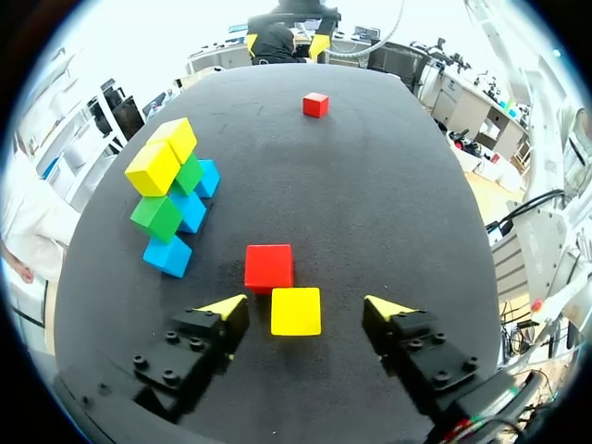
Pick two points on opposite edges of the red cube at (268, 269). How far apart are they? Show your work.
True size ≈ 3.3 cm
Edges: (244, 269), (293, 269)
Apparent size = 293 - 244 = 49 px
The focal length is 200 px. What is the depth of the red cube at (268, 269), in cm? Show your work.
Depth = focal length × true size / apparent size = 200 × 3.3 / 49 = 13.5 cm
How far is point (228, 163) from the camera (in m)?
0.219
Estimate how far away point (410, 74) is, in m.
1.045
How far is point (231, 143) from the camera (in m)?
0.240
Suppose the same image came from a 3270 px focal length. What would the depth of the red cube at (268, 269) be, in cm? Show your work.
Depth = focal length × true size / apparent size = 3270 × 3.3 / 49 = 220.2 cm
